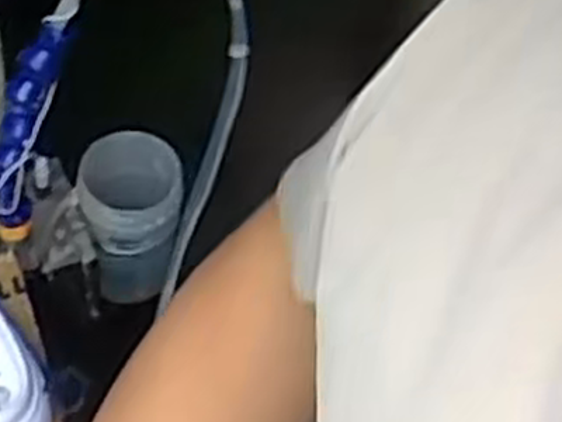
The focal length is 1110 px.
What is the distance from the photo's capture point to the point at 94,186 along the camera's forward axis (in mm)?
813

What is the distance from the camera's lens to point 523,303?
0.25 metres

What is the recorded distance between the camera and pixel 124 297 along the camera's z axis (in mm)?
839

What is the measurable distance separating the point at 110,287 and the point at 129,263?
38mm

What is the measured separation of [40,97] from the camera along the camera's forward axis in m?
0.61

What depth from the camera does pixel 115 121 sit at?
764mm

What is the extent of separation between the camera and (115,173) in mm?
806

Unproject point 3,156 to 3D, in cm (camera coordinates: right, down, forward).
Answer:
(-16.1, -3.2, 63.1)

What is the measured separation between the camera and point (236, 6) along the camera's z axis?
636 millimetres

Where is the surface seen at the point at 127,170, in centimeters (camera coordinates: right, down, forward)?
(-11.2, -2.9, 80.4)

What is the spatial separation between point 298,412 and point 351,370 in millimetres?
224

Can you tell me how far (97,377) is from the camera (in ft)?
3.57

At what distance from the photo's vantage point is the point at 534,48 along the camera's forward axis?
272 millimetres

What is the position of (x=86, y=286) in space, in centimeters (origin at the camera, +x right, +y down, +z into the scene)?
(-13.6, 5.3, 76.6)
